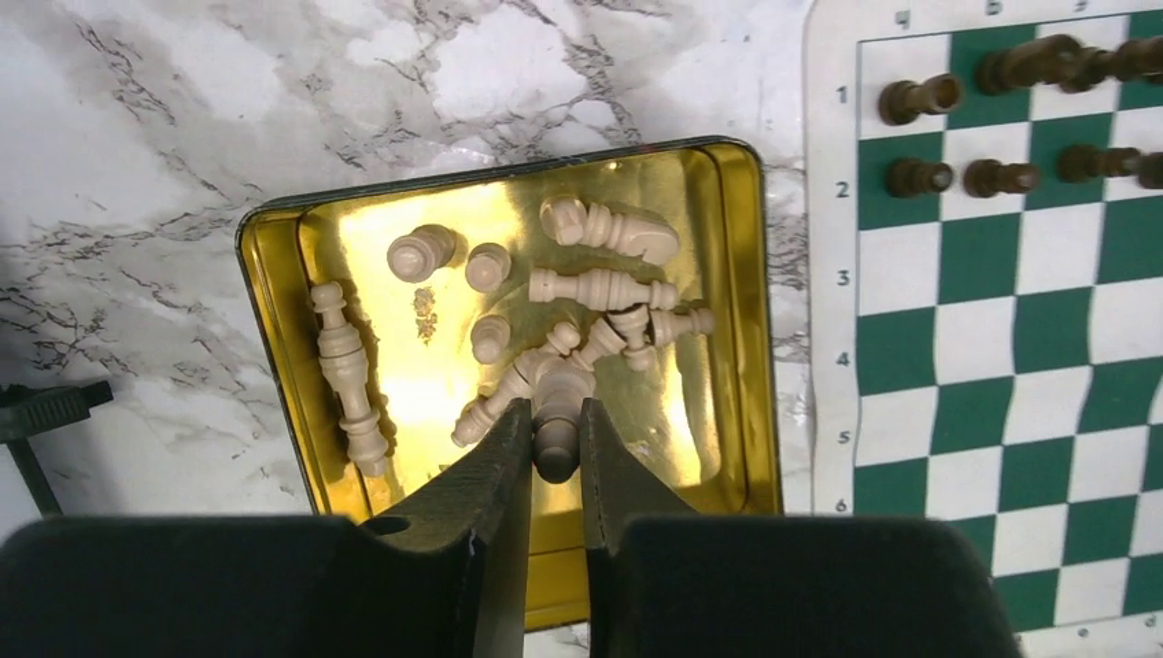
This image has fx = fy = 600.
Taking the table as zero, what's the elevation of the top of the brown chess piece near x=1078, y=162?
25 mm
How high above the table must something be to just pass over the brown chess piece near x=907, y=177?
28 mm
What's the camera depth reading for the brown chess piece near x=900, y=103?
229 mm
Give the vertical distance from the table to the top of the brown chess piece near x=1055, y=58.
36 mm
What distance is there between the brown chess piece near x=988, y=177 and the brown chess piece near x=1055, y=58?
46 mm
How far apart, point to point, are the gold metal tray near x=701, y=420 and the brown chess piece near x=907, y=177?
130 mm
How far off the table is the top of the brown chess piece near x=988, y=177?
27 mm
